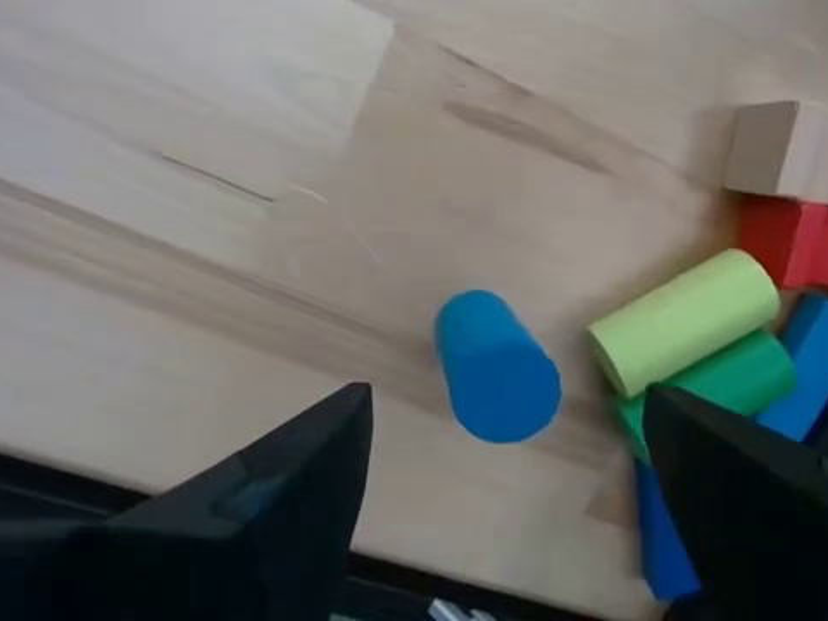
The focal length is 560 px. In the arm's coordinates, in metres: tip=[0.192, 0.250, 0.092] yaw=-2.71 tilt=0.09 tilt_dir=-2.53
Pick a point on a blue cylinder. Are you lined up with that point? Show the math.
Blue cylinder: at (497, 368)
Where the gripper would land: (467, 264)
Offset right in the image ≈ 0.002 m
Offset up in the image ≈ -0.012 m
Image right, in the arm's axes = (cos(yaw), sin(yaw)) = (cos(-2.71), sin(-2.71)) = (-0.908, -0.418)
Image up, in the arm's axes = (-sin(yaw), cos(yaw)) = (0.418, -0.908)
Move = offset right × image right + offset up × image up = 0.002 × (-0.908, -0.418) + (-0.012) × (0.418, -0.908) = (-0.007, 0.010) m
Target = tip + move = (0.192, 0.250) + (-0.007, 0.010) = (0.185, 0.260) m
Distance to move = √((-0.007)² + 0.010²) = 0.012 m
Lined up (within 0.02 m)? 0.012 < 0.02, so yes
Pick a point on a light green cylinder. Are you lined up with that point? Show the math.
Light green cylinder: at (716, 302)
Where the gripper would land: (467, 264)
Offset right in the image ≈ 0.084 m
Offset up in the image ≈ -0.008 m
Image right, in the arm's axes = (cos(yaw), sin(yaw)) = (cos(-2.71), sin(-2.71)) = (-0.908, -0.418)
Image up, in the arm's axes = (-sin(yaw), cos(yaw)) = (0.418, -0.908)
Move = offset right × image right + offset up × image up = 0.084 × (-0.908, -0.418) + (-0.008) × (0.418, -0.908) = (-0.080, -0.028) m
Target = tip + move = (0.192, 0.250) + (-0.080, -0.028) = (0.112, 0.222) m
Distance to move = √((-0.080)² + (-0.028)²) = 0.085 m
Lined up (within 0.02 m)? 0.085 ≥ 0.02, so no
